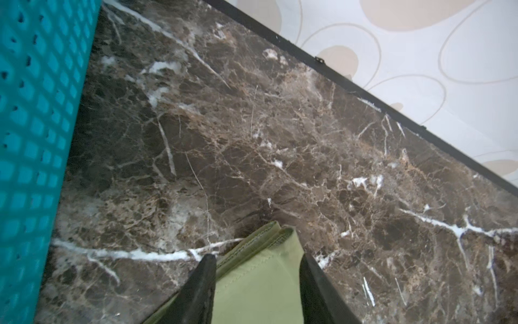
<question>What lateral offset separates the teal perforated basket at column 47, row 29 from the gripper's fingertips in cm?</question>
<answer>left 9.5 cm</answer>
<question>Along the approach direction, how far must the gripper still advance to reach the teal perforated basket in cm?</question>
<answer>3.9 cm</answer>
<question>In this wrist-cam shot, should you move up or down to point straight at the teal perforated basket?</question>
<answer>up</answer>
